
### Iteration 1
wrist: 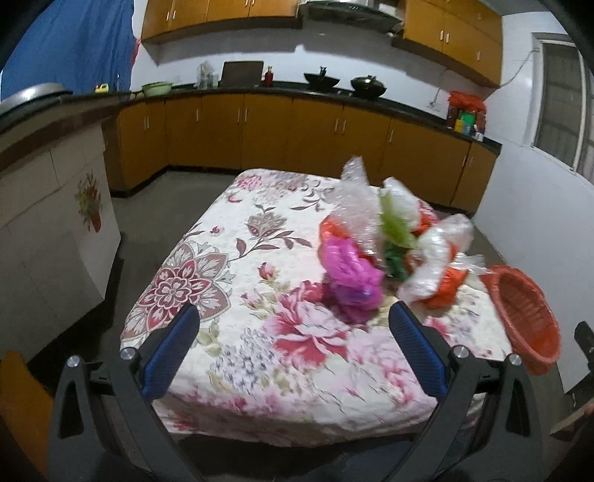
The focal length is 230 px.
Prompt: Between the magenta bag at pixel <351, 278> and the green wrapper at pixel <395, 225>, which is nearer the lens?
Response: The magenta bag


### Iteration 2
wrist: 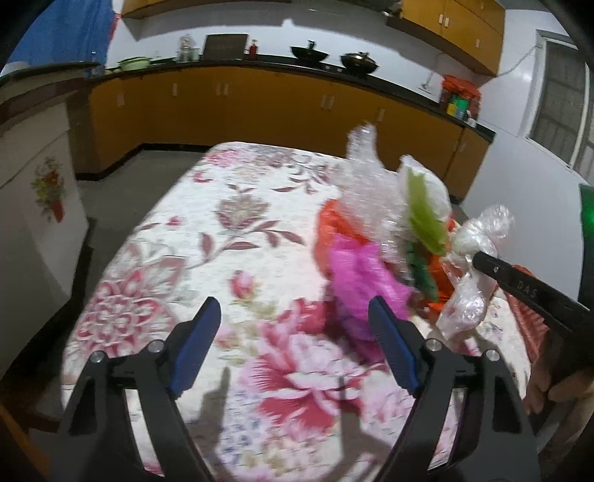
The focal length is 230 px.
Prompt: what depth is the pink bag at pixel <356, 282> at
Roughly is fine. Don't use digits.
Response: Six inches

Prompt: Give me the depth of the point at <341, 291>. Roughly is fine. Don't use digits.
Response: Six inches

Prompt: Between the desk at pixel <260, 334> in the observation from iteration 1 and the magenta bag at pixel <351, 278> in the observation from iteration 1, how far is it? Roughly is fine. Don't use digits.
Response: Five inches

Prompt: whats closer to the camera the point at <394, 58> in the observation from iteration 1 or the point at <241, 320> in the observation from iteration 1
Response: The point at <241, 320> in the observation from iteration 1

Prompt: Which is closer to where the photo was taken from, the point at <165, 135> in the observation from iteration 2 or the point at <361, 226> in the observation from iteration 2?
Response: The point at <361, 226> in the observation from iteration 2

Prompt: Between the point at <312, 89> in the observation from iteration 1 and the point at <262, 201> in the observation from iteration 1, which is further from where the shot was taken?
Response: The point at <312, 89> in the observation from iteration 1

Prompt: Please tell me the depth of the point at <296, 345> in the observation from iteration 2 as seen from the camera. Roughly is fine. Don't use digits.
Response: Seven inches

